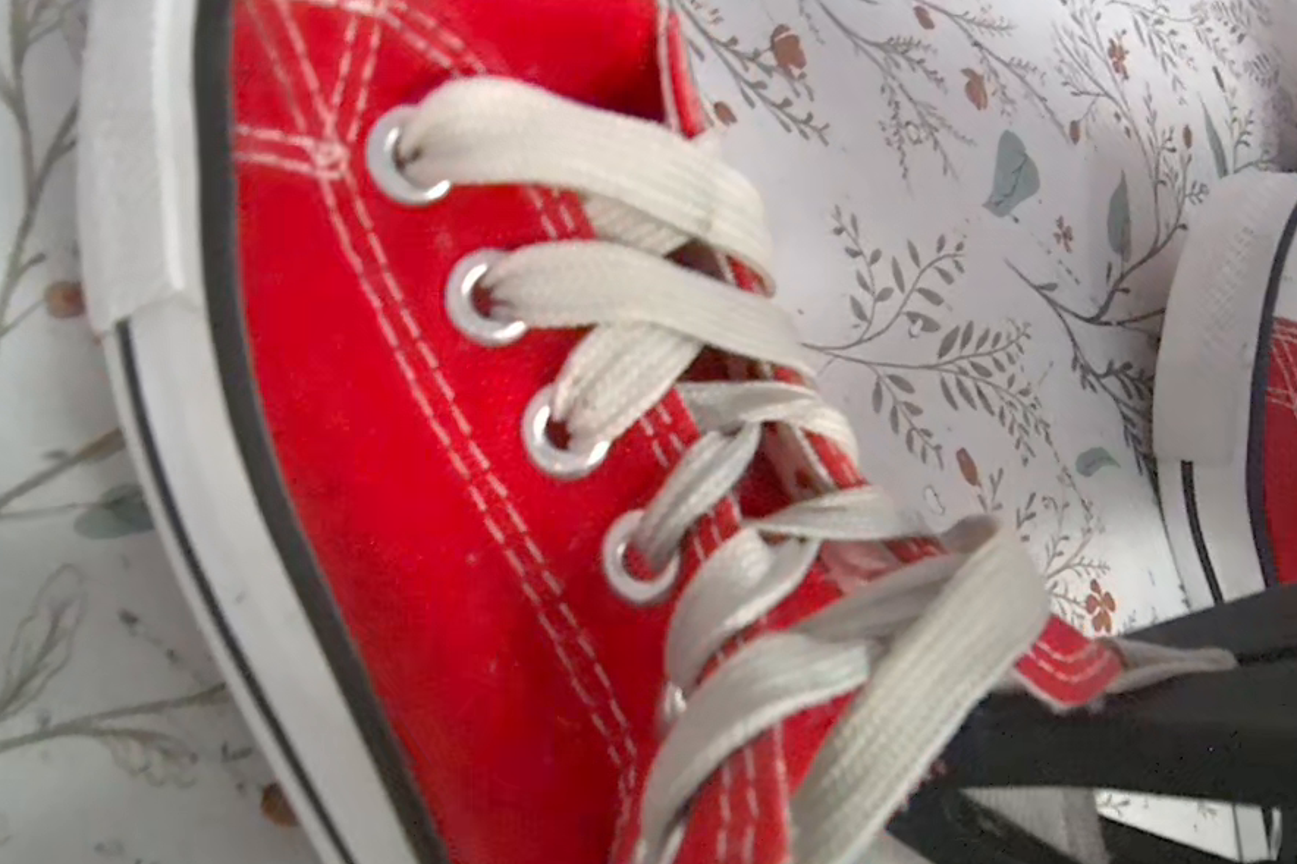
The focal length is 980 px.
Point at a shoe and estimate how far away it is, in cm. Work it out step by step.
Location: (611, 659)
Edges: (159, 520), (732, 172)
Span in the image = sqrt((732 - 159)^2 + (520 - 172)^2) = 670 px
True span ≈ 8.3 cm
Depth = focal length * true span / span in the image = 980 * 8.3 / 670 = 12.1 cm
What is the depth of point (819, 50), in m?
0.221
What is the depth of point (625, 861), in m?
0.094
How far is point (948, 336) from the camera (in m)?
0.230
